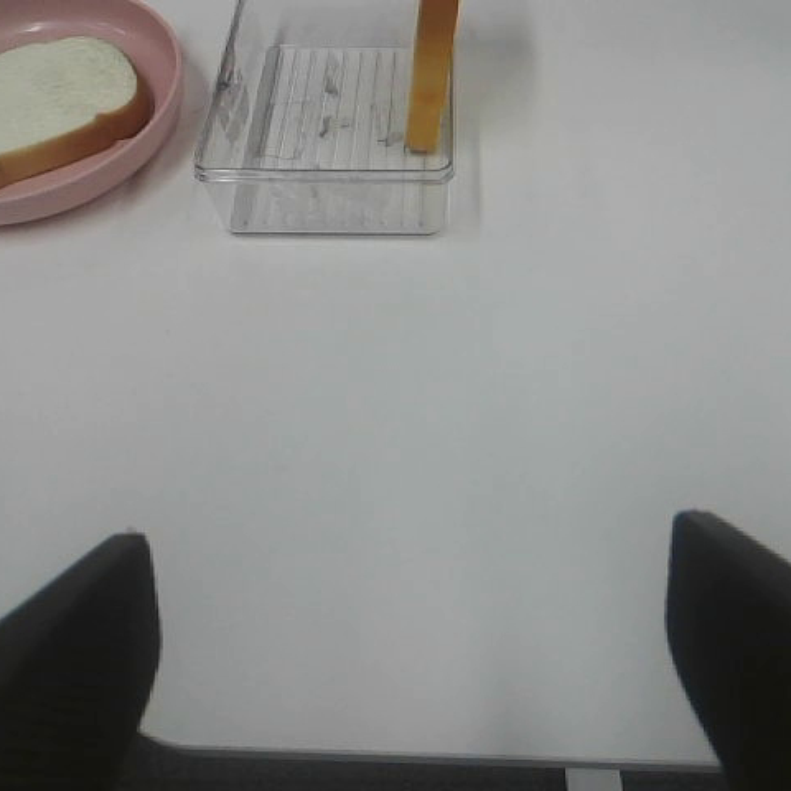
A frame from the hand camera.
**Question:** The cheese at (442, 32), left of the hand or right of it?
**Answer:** right

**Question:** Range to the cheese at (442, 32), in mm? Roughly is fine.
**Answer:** 419

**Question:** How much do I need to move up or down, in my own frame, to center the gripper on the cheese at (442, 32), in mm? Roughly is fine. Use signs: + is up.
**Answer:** +81

